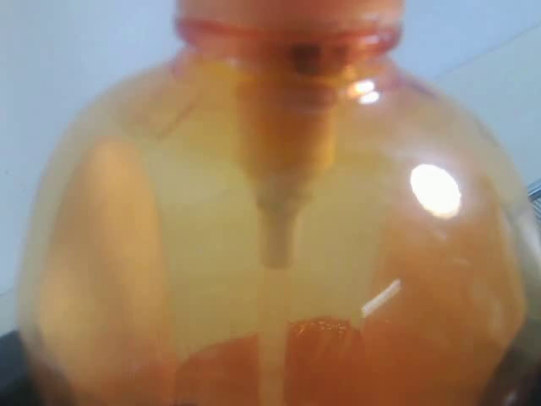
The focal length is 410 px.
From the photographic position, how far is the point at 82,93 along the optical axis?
1.156ft

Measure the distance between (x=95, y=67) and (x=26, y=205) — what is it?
15.3 cm

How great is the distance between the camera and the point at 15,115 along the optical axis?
347 mm

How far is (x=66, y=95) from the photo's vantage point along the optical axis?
0.350m

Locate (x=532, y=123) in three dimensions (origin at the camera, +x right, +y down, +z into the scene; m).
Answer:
(0.219, -0.051, 0.350)

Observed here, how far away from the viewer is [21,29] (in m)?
0.313

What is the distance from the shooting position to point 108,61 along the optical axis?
344 millimetres

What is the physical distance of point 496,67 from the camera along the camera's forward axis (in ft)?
1.410

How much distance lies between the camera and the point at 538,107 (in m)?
0.361

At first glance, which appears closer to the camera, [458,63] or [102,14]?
[102,14]

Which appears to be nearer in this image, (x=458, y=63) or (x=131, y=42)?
(x=131, y=42)

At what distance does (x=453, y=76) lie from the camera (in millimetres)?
444

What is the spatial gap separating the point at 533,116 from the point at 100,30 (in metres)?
0.362

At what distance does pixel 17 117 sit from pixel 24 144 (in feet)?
0.081

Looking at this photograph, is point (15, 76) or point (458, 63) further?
point (458, 63)

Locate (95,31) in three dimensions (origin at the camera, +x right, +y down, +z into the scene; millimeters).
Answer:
(-135, -119, 329)

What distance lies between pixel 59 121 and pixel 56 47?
63mm

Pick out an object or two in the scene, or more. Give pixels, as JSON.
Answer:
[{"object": "translucent orange bottle", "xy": [279, 236]}]
